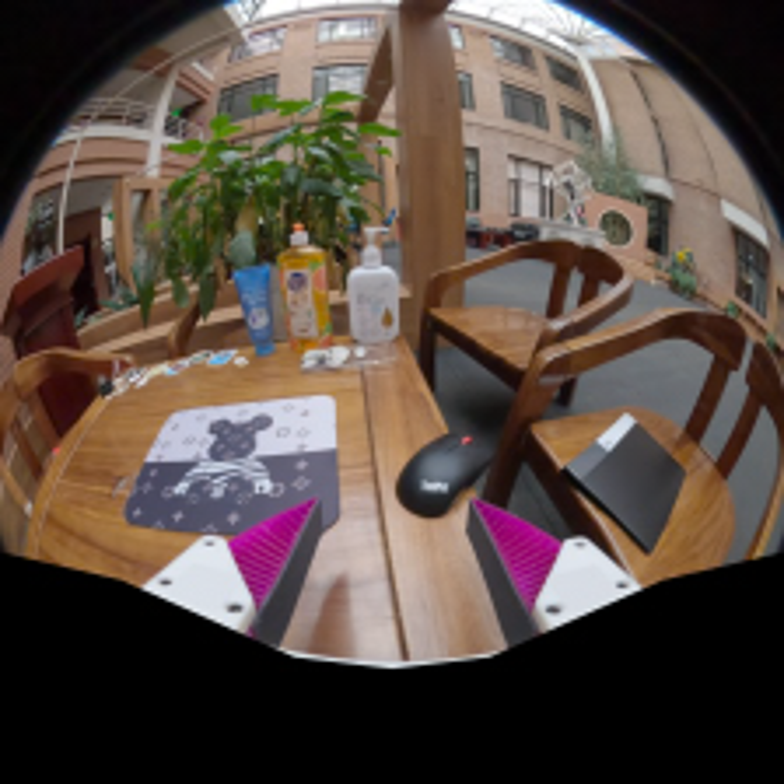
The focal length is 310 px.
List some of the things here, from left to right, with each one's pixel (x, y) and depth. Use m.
1. wooden chair: [183, 327]; 0.816 m
2. bear print mouse pad: [215, 470]; 0.281 m
3. blue squeeze tube: [253, 281]; 0.459 m
4. yellow dish soap bottle: [302, 267]; 0.445 m
5. white pump bottle: [372, 288]; 0.482 m
6. black computer mouse: [435, 477]; 0.242 m
7. wooden chair: [502, 341]; 0.948 m

